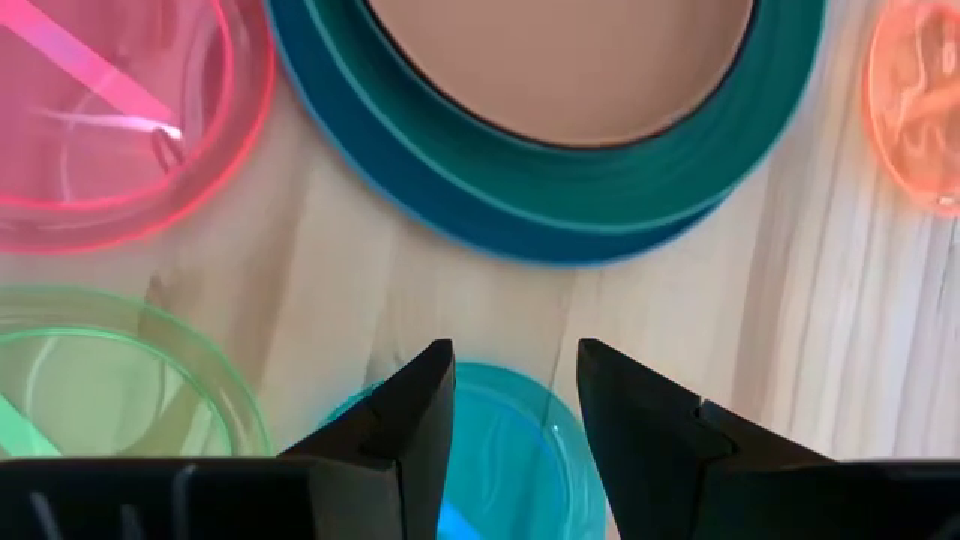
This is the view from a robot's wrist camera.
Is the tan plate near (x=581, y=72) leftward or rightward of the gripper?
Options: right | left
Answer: right
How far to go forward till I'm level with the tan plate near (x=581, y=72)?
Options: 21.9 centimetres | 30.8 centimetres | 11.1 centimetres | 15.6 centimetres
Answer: 15.6 centimetres
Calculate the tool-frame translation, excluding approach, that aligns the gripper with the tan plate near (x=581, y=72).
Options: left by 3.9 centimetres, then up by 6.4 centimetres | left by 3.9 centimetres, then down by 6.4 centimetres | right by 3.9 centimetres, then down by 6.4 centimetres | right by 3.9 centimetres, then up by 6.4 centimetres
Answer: right by 3.9 centimetres, then up by 6.4 centimetres
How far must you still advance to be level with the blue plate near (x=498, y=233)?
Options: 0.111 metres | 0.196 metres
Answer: 0.111 metres
